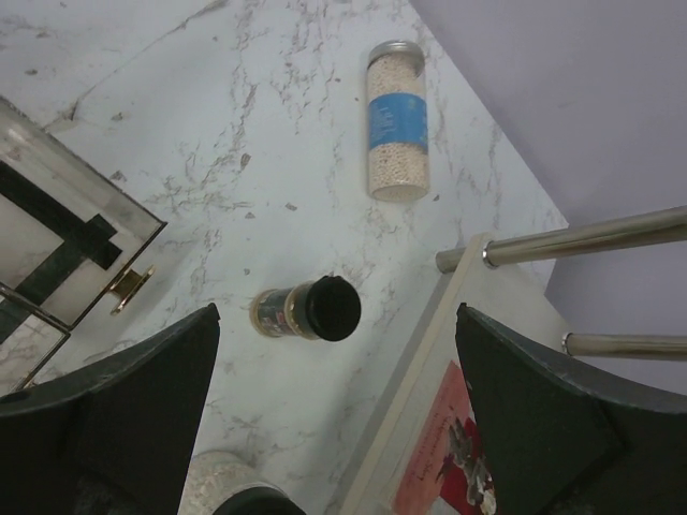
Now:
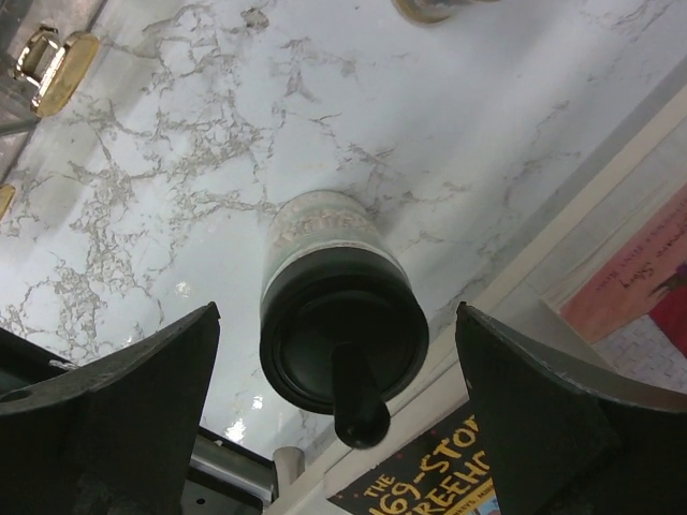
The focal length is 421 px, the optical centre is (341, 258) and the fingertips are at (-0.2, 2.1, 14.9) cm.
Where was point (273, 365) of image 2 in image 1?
out of view
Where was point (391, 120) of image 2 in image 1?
[258, 397]
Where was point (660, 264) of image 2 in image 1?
[434, 460]
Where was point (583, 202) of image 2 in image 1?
[384, 430]
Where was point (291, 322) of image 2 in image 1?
out of view
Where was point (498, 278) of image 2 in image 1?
[348, 497]
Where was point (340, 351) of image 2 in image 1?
out of view
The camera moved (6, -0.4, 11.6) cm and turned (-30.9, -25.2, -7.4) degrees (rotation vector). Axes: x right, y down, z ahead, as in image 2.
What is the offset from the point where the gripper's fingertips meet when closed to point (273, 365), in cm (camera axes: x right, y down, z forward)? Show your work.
In image 1: out of view, so can't triangulate
Depth by eye: about 14.7 cm
Right of the camera = (x - centre x) * depth / focal length = (273 - 341) * 14.7 / 421 = -2.4 cm
Down from the camera = (y - centre y) * depth / focal length = (365 - 258) * 14.7 / 421 = 3.7 cm
Offset = (right, down, depth) - fingertips = (-2.4, 3.7, 14.7) - (-0.2, 2.1, 14.9) = (-2.2, 1.6, -0.2) cm
If I closed now, would that point be between the fingertips? maybe
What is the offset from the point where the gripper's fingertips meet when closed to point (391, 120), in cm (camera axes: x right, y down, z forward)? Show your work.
In image 1: (258, 397)
Lens distortion: small
With the camera's turn undone = (258, 397) rotated by (30.9, 25.2, 7.4) degrees = (448, 161)
Shift in x = 448 - 391 = 57 px
Pixels from centre = 448 - 341 = 107 px
Depth = (focal length * move right - pixels from centre * move ahead) / shift = (421 * 6 - 107 * 11.6) / 57 = (2526 - 1241.2) / 57 = 1284.8 / 57 = 22.5 cm
Right of the camera = (x - centre x) * depth / focal length = (391 - 341) * 22.5 / 421 = 2.7 cm
Down from the camera = (y - centre y) * depth / focal length = (120 - 258) * 22.5 / 421 = -7.4 cm
Offset = (right, down, depth) - fingertips = (2.7, -7.4, 22.5) - (-0.2, 2.1, 14.9) = (2.9, -9.5, 7.6) cm
If I closed now, would that point be between the fingertips? no
